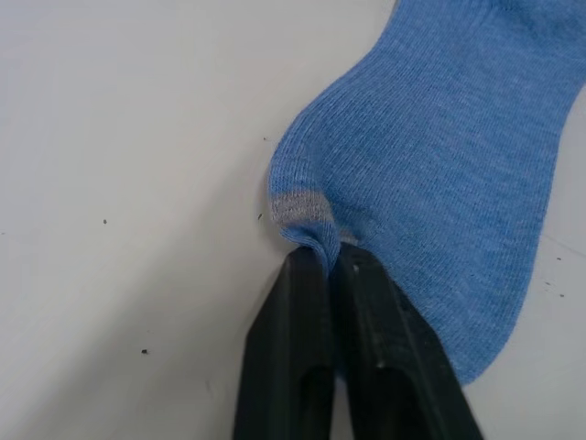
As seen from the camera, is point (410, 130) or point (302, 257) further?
point (410, 130)

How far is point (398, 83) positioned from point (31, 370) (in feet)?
0.434

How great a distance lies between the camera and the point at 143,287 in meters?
0.098

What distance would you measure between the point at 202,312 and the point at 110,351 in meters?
0.025

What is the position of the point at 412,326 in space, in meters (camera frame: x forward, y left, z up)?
(0.066, -0.022, -0.020)

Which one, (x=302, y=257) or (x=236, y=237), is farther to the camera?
(x=236, y=237)

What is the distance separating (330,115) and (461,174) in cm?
4.4

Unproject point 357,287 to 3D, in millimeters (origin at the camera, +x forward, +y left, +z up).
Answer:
(71, -12, -13)

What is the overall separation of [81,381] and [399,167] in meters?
0.103

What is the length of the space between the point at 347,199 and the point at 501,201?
0.049 m

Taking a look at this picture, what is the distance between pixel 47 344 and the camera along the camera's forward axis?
90 mm

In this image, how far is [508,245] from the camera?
0.341 ft

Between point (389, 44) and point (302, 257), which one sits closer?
point (302, 257)

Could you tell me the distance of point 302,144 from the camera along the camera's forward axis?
0.102 meters

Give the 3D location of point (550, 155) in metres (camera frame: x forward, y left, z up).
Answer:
(0.118, -0.085, 0.021)

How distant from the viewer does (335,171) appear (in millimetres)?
102

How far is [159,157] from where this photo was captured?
0.376ft

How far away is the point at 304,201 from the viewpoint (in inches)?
3.66

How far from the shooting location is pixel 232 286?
0.324ft

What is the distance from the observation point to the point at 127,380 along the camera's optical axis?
8.9cm
